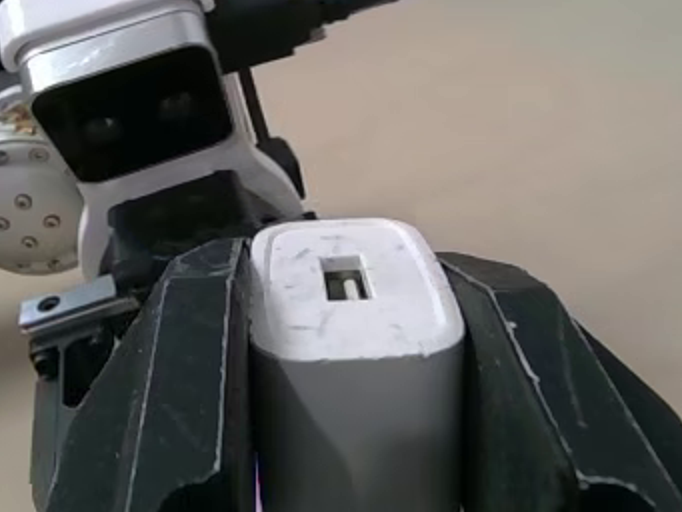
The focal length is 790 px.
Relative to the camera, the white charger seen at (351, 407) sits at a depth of 7.7 centimetres.
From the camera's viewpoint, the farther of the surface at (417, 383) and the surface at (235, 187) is the surface at (235, 187).
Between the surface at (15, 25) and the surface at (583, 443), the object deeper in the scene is the surface at (15, 25).
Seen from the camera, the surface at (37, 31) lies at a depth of 15.8 centimetres.
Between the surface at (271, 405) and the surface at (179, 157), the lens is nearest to the surface at (271, 405).
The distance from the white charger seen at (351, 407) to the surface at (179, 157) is 12.1 centimetres.
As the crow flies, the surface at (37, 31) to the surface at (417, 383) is 12.2 centimetres.
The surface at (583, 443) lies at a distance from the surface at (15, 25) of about 14.5 centimetres.
